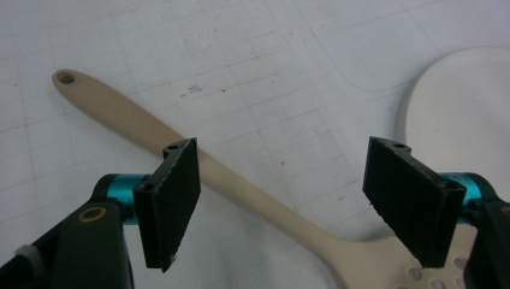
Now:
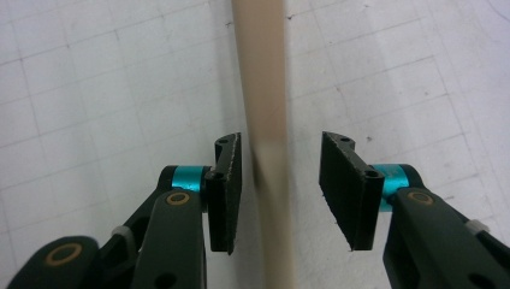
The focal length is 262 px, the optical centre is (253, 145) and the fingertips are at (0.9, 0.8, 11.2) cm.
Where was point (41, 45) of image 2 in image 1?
[44, 114]
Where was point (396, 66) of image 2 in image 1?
[295, 116]
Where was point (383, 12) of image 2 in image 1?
[283, 85]
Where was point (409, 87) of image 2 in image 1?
[304, 128]
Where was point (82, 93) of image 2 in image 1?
[73, 145]
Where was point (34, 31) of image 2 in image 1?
[39, 106]
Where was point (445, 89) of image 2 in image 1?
[328, 128]
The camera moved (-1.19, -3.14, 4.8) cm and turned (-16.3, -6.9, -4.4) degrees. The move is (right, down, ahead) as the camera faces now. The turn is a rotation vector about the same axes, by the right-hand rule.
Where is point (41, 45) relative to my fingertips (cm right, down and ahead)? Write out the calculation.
Match in image 1: (44, 114)
Lens distortion: small
With the camera's turn undone = (44, 114) rotated by (16.3, 6.9, 4.4) degrees = (83, 25)
Parallax in x = 83 - 41 = 42 px
Pixels from centre = 83 - 253 = -170 px
Depth = (focal length · move right - pixels from centre · move ahead) / parallax = (262 · (-1.19) - (-170) · 4.8) / 42 = (-311.78 - (-816)) / 42 = 504.22 / 42 = 12.0 cm
Right of the camera = (x - centre x) · depth / focal length = (41 - 253) · 12.0 / 262 = -9.7 cm
Down from the camera = (y - centre y) · depth / focal length = (45 - 145) · 12.0 / 262 = -4.6 cm
From the fingertips = (right, down, depth) - fingertips = (-9.7, -4.6, 12.0) - (0.9, 0.8, 11.2) = (-10.6, -5.4, 0.8) cm
Between the fingers? no
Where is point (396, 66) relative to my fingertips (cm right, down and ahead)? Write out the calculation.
Match in image 1: (295, 116)
Lens distortion: small
With the camera's turn undone = (295, 116) rotated by (16.3, 6.9, 4.4) degrees = (338, 39)
Parallax in x = 338 - 396 = -58 px
Pixels from centre = 338 - 253 = 85 px
Depth = (focal length · move right - pixels from centre · move ahead) / parallax = (262 · (-1.19) - 85 · 4.8) / (-58) = (-311.78 - 408) / (-58) = -719.78 / (-58) = 12.4 cm
Right of the camera = (x - centre x) · depth / focal length = (396 - 253) · 12.4 / 262 = 6.8 cm
Down from the camera = (y - centre y) · depth / focal length = (66 - 145) · 12.4 / 262 = -3.7 cm
From the fingertips = (right, down, depth) - fingertips = (6.8, -3.7, 12.4) - (0.9, 0.8, 11.2) = (5.9, -4.5, 1.2) cm
Between the fingers? no
